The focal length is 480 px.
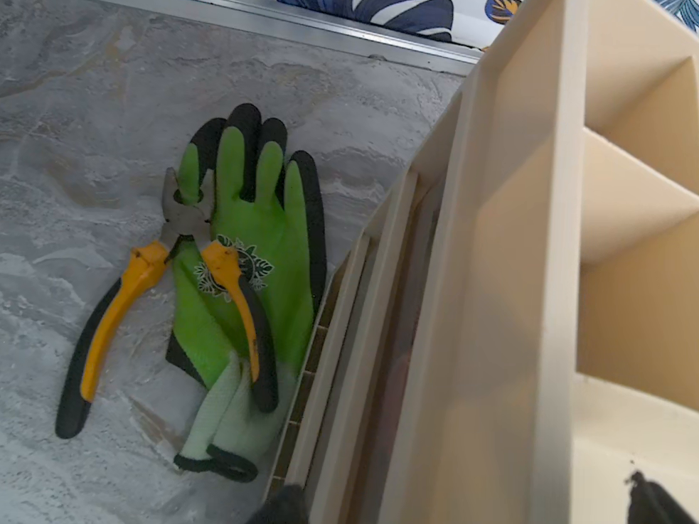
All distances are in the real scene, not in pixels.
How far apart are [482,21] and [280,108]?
25.2 cm

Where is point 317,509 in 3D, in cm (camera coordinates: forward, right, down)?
(15.2, -0.7, 6.9)

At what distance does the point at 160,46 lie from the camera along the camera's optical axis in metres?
0.401

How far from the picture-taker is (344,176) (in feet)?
1.326

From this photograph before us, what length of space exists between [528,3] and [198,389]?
0.286 meters

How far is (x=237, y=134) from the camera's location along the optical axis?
371mm

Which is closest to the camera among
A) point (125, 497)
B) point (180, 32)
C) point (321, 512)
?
point (321, 512)

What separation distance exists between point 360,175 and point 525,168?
0.307 meters

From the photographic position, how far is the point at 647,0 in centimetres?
13.1

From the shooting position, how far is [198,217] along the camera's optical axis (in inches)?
13.69

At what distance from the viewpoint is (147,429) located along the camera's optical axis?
32.0 centimetres

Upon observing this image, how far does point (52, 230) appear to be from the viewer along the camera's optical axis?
343 mm

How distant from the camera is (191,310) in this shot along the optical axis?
0.332 m

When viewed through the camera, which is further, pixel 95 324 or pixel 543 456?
pixel 95 324

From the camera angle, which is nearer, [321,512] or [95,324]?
[321,512]

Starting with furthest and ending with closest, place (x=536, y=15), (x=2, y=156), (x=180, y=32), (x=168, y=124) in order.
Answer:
(x=180, y=32) → (x=168, y=124) → (x=2, y=156) → (x=536, y=15)

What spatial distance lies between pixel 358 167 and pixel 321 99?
64 mm

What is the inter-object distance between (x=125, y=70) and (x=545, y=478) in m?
0.398

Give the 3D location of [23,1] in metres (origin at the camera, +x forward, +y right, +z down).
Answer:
(0.385, -0.212, -0.167)

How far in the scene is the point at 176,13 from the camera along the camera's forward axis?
0.415 meters

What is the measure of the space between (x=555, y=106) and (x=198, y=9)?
1.293 feet

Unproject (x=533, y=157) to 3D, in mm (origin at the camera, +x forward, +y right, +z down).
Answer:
(105, 43, -23)

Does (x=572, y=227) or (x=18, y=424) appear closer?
(x=572, y=227)
